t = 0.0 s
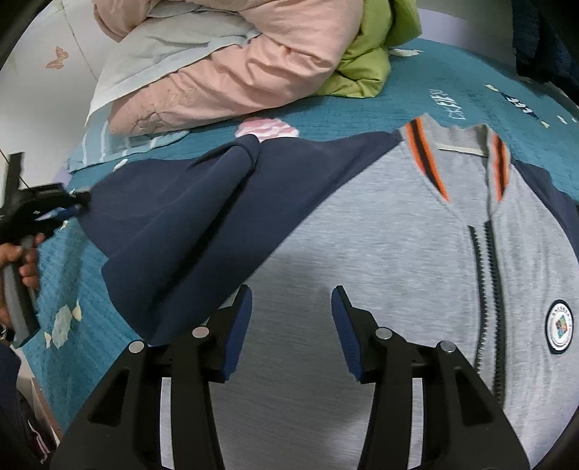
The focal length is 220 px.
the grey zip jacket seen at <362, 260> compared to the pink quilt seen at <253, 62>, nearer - the grey zip jacket
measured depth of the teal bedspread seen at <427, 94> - 25 cm
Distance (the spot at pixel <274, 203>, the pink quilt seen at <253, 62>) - 17 cm
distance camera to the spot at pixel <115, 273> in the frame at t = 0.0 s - 10 cm
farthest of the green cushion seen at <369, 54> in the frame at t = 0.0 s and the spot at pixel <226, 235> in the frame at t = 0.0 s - the green cushion seen at <369, 54> in the frame at t = 0.0 s
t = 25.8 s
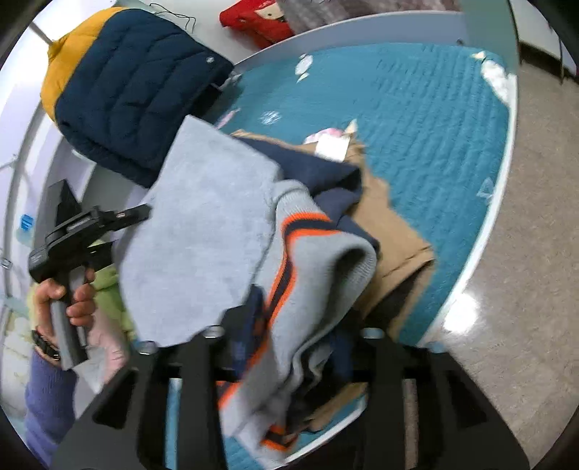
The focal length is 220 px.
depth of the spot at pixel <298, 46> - 57 cm
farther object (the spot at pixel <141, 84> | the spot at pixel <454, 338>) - the spot at pixel <141, 84>
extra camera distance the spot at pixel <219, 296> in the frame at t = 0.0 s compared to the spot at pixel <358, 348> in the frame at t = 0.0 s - 8 cm
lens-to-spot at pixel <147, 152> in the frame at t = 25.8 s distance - 66 cm
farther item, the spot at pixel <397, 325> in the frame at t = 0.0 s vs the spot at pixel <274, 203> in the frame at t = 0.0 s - the spot at pixel <274, 203> in the frame at t = 0.0 s
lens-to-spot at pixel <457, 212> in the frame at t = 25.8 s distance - 20 cm
